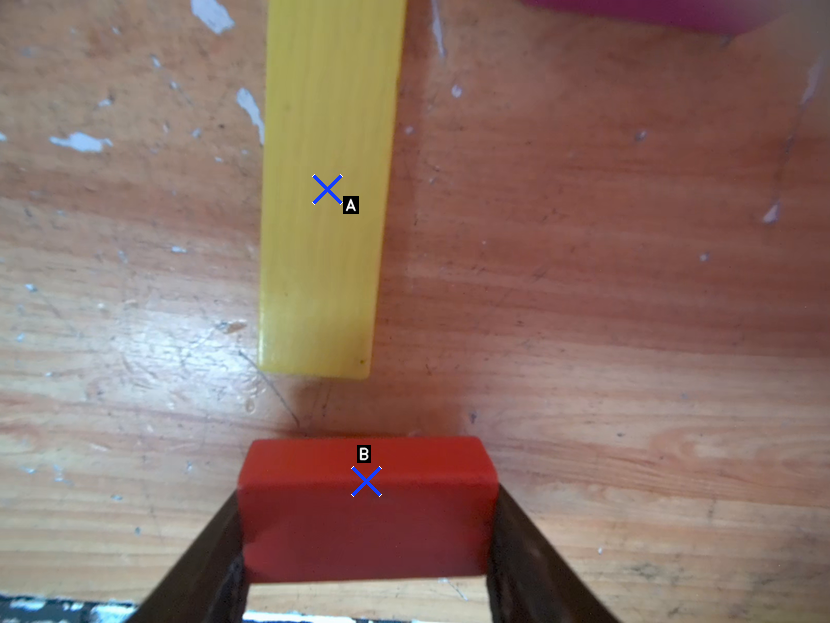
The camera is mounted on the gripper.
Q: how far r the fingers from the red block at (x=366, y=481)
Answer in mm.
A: 22 mm
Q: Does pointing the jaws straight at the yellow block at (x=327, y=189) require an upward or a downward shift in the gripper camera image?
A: Up
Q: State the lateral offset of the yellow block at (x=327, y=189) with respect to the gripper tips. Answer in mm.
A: Left: 10 mm
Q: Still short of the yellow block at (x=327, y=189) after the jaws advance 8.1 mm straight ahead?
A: Yes
